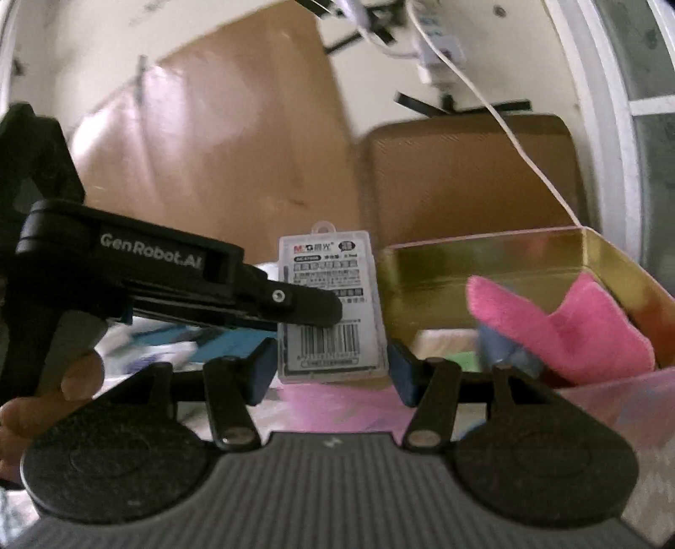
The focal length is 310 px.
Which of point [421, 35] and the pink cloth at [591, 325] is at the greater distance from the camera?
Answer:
Point [421, 35].
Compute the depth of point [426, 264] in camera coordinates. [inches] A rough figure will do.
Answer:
17 inches.
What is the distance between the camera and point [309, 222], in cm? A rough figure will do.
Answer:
51 centimeters.
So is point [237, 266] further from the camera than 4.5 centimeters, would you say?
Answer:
Yes.
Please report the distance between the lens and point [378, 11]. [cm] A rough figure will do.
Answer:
37 centimeters.
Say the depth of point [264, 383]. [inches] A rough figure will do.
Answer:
4 inches.
